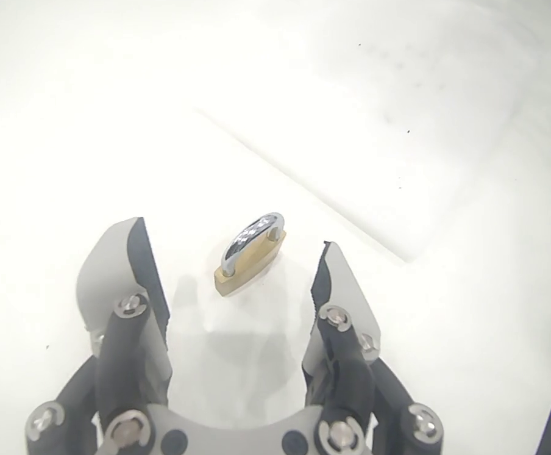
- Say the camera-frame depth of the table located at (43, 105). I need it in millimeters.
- 215 mm
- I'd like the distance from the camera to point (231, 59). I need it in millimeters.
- 257 mm
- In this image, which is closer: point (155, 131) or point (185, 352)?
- point (185, 352)
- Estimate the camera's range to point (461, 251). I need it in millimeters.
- 206 mm
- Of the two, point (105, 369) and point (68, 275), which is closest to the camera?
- point (105, 369)
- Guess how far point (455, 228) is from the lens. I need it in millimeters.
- 213 mm
